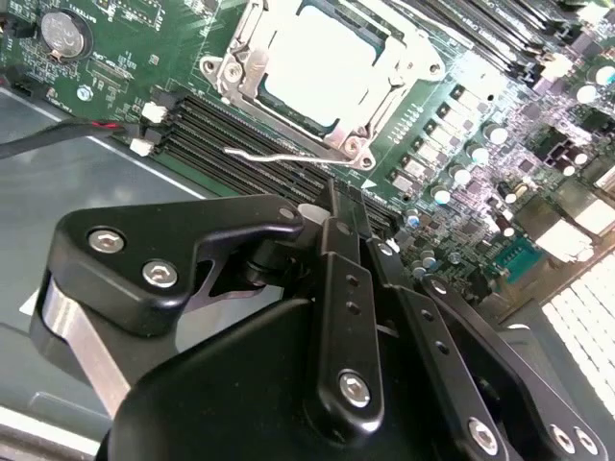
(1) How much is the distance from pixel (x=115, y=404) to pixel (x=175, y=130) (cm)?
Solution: 16.2cm
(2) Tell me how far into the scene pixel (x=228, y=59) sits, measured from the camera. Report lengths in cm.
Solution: 18.0cm
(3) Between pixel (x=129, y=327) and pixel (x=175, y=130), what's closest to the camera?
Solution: Pixel (x=129, y=327)
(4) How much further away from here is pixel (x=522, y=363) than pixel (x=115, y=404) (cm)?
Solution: 3.6cm
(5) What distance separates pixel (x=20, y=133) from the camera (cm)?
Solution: 18.0cm
